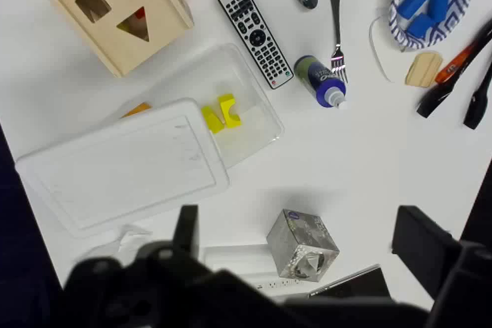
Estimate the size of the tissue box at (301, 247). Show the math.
Physical size ≈ 17.2 cm
Opposite edges: (294, 278), (310, 214)
Size in the image = √((310 − 294)² + (278 − 214)²) = 66 px
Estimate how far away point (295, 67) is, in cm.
71.8
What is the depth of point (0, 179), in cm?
159.7
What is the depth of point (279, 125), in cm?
78.3
